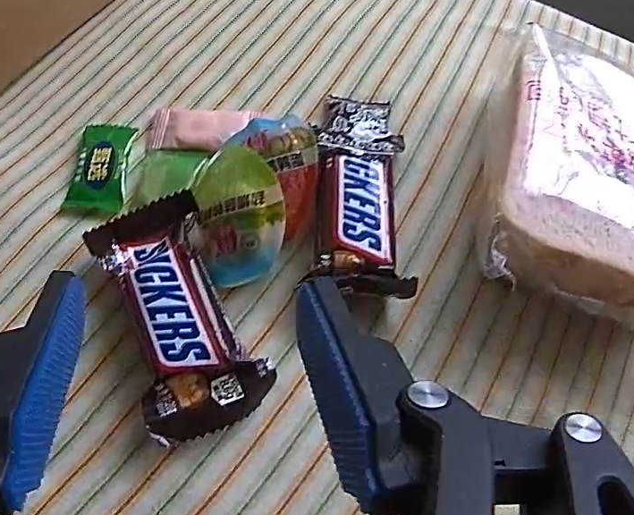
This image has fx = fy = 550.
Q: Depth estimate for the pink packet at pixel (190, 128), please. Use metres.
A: Somewhere near 0.218 metres.
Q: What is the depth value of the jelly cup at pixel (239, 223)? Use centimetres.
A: The jelly cup at pixel (239, 223) sits about 18.0 centimetres away.
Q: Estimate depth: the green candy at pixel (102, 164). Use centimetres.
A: 20.7 centimetres from the camera.
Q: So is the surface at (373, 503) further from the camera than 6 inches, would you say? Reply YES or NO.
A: NO
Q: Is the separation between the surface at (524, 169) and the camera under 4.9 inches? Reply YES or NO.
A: NO
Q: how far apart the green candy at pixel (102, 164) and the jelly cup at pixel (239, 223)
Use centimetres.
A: About 7.1 centimetres apart.
